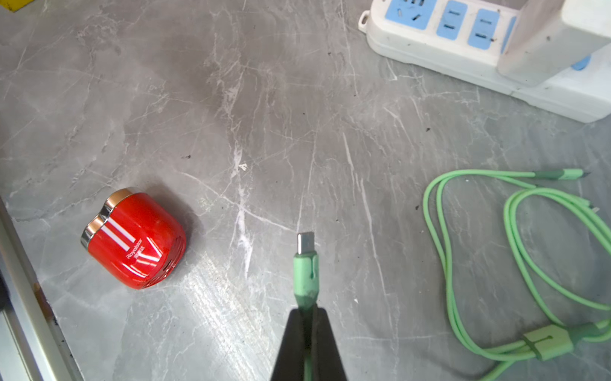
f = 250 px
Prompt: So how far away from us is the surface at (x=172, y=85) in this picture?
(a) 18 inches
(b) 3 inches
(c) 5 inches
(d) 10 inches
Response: (d)

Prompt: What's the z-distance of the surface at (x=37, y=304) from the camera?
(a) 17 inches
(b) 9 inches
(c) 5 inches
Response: (b)

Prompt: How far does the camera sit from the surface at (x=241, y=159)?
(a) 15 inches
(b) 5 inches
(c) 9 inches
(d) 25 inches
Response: (c)

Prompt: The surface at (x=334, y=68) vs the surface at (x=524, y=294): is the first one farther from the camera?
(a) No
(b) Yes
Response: (b)

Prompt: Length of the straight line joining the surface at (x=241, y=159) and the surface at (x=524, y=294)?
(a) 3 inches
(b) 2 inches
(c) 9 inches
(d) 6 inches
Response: (c)

